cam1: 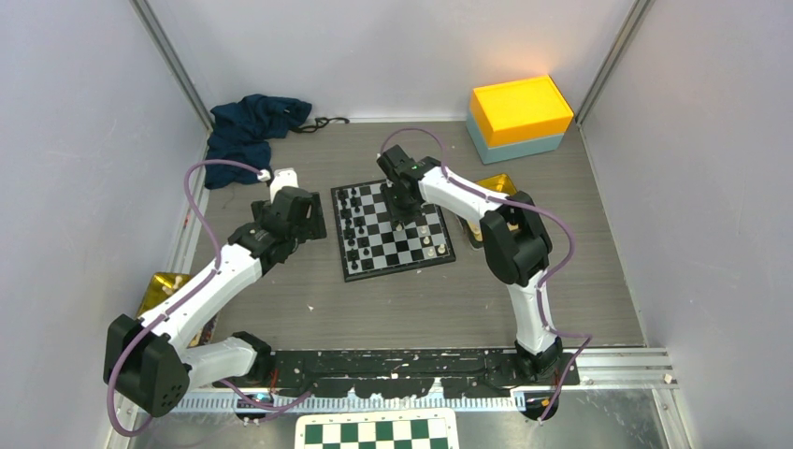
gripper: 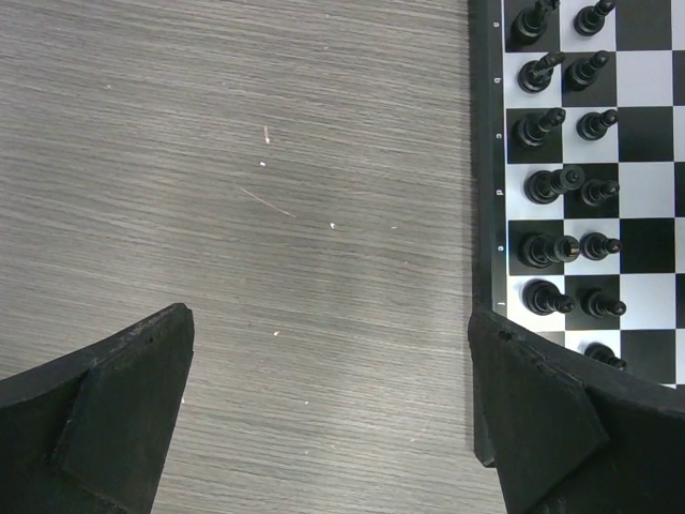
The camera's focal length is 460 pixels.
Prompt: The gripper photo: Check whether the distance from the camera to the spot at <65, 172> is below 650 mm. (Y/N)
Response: Y.

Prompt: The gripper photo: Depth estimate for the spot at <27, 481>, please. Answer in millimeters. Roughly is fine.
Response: 69 mm.

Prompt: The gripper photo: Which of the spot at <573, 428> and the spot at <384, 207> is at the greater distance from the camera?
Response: The spot at <384, 207>.

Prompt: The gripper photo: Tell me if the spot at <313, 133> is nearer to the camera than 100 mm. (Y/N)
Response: N.

